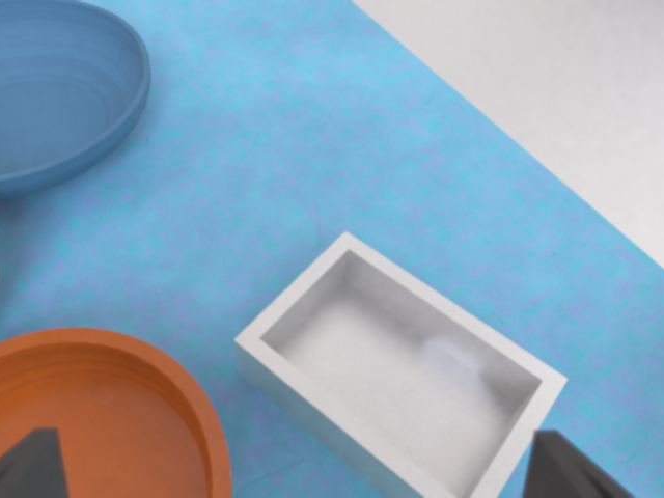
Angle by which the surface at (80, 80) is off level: 29 degrees
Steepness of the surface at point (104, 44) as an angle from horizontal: 53 degrees
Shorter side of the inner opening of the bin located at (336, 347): 4.4cm
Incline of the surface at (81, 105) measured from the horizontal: 0 degrees
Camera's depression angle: 54 degrees
